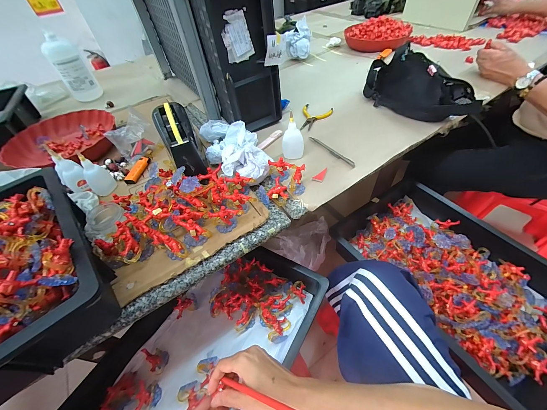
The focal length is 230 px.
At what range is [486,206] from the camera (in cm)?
88.9

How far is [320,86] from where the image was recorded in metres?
0.75

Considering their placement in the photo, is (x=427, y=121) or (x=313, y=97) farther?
(x=313, y=97)

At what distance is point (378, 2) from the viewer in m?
1.25

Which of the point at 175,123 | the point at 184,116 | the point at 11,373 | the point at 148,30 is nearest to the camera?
the point at 11,373

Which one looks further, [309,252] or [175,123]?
[309,252]

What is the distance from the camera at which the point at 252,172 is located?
1.483 feet

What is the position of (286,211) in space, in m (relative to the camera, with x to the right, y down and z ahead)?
(0.025, 0.012, 0.438)

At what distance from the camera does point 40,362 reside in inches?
10.39

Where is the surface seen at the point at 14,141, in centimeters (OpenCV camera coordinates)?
(-73.8, -18.2, 66.7)

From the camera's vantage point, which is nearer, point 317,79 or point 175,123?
point 175,123

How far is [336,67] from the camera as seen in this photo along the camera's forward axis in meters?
0.85

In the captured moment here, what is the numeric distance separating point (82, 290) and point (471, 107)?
768 mm

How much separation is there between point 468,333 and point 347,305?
0.29m

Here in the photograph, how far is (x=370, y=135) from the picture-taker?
537 millimetres

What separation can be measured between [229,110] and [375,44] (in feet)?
2.27

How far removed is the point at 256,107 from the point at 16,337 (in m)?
0.54

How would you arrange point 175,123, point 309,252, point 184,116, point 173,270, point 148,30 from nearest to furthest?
point 173,270
point 175,123
point 184,116
point 148,30
point 309,252

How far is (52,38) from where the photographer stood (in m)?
0.74

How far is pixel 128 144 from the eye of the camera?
1.865ft

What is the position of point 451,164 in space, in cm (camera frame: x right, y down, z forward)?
(56.1, -12.7, 73.5)

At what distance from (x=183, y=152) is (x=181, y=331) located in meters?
0.41

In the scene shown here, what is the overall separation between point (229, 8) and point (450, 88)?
1.720ft
